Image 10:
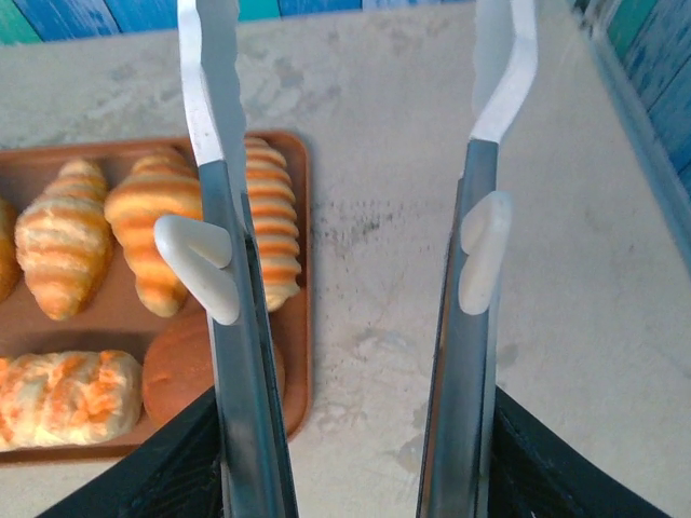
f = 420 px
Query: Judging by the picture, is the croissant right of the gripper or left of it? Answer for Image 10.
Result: left
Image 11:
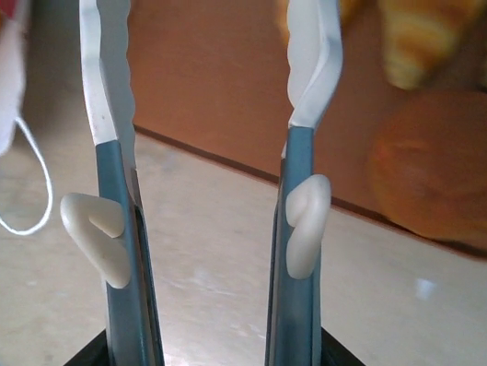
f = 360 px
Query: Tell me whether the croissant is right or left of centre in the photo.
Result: right
